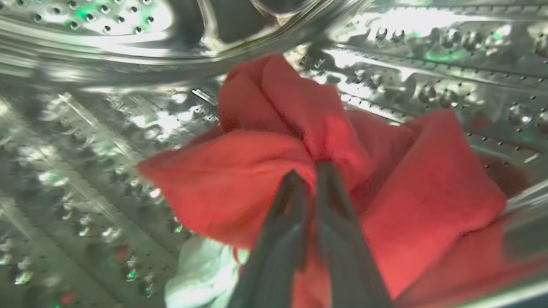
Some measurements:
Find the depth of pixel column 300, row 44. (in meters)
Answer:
roughly 0.355 m
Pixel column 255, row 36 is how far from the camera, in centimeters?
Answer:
roughly 36.5 cm
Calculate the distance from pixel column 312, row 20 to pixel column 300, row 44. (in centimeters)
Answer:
roughly 3.1 cm
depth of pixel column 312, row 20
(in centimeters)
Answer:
roughly 35.4 cm
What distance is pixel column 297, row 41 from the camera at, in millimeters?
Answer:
roughly 358 mm
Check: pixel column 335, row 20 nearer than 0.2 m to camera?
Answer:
no
